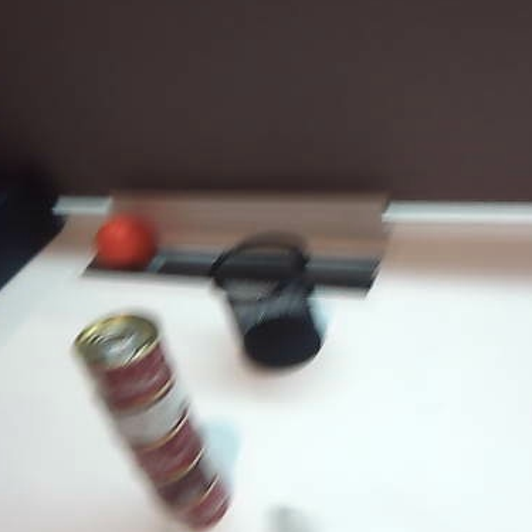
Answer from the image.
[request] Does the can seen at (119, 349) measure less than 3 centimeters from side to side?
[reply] no
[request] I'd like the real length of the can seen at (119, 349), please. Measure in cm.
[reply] 6.3 centimeters
